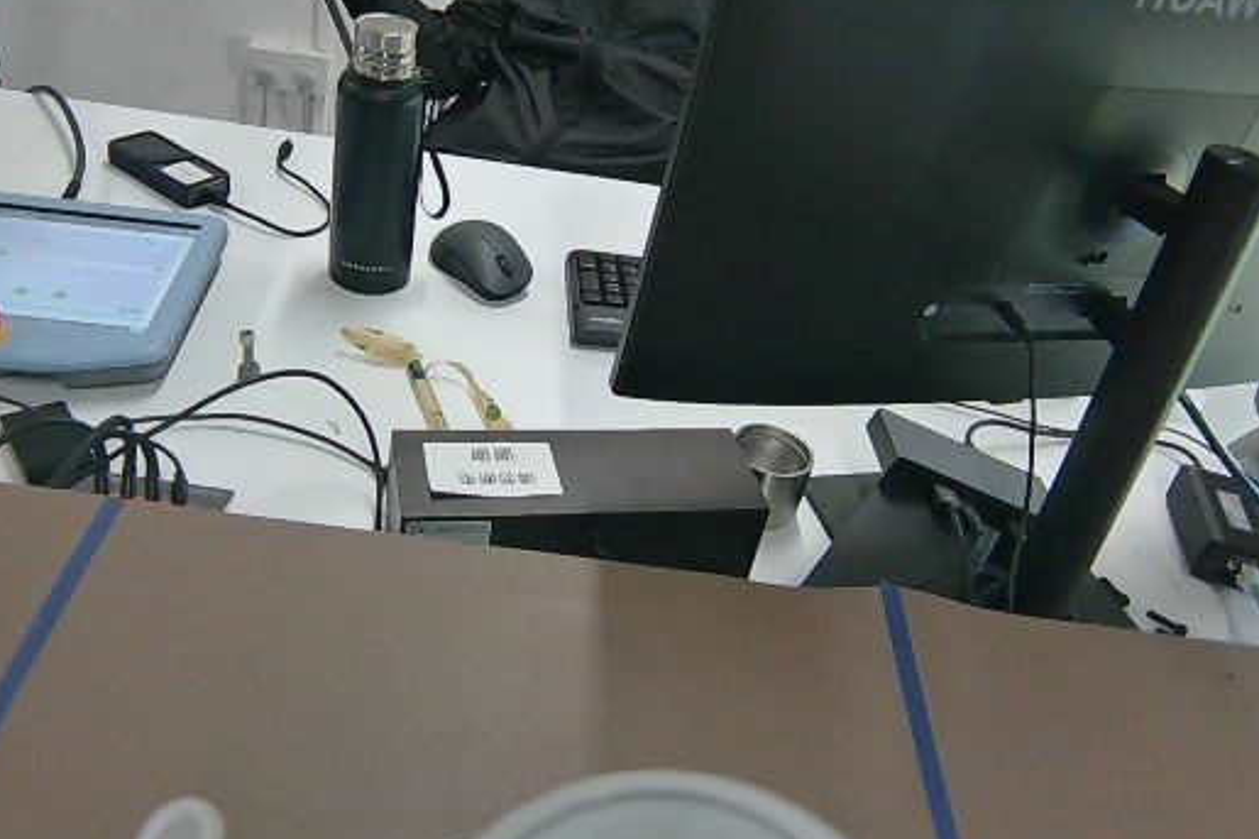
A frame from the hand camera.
Next: overall length of the black bottle. (Unit: centimetres) Answer in JSON.
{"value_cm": 22.8}

Planning a pinch grasp on the black bottle: how wide is it (centimetres)? Answer in JSON.
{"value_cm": 6.6}

I'm trying to figure out if the monitor near (x=976, y=64) or the black bottle is closer to the camera. Which? Answer in JSON.
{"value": "monitor"}

